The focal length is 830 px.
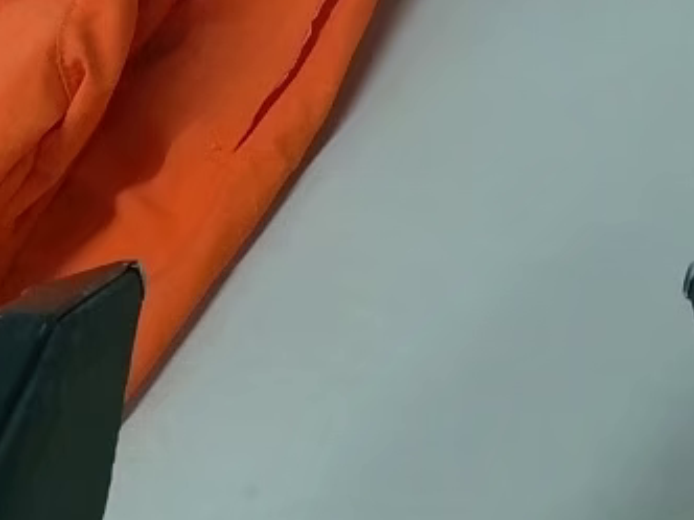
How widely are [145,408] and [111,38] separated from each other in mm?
101

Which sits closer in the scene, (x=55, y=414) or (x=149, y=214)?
(x=55, y=414)

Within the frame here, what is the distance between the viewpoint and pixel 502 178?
21.7 cm

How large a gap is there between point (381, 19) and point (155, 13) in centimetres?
7.4

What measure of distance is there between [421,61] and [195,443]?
0.127 metres

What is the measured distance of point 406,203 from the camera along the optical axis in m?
0.222

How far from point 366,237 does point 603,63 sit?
0.265ft

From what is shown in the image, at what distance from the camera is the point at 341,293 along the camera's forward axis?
0.703 ft

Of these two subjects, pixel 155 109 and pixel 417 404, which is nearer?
pixel 417 404

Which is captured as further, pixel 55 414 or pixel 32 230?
pixel 32 230

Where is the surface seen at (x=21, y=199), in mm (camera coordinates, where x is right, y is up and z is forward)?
(-92, 17, 231)

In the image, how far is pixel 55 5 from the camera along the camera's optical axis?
0.753ft

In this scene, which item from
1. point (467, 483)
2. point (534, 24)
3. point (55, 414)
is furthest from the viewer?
point (534, 24)

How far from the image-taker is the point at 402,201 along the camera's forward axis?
0.731ft

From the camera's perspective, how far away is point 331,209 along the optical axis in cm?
22.8

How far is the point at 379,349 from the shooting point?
0.203 metres

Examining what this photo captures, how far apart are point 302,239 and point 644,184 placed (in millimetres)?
90

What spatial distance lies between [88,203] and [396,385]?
0.382 ft

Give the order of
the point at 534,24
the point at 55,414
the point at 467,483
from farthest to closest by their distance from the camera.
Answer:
the point at 534,24, the point at 467,483, the point at 55,414

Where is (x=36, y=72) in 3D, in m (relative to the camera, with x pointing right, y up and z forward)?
(-0.084, 0.051, 0.220)

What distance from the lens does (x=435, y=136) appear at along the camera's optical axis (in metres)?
0.230

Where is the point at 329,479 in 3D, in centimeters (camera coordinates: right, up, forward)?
(-0.4, -5.0, 18.9)

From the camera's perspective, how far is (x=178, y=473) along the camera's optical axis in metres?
0.201
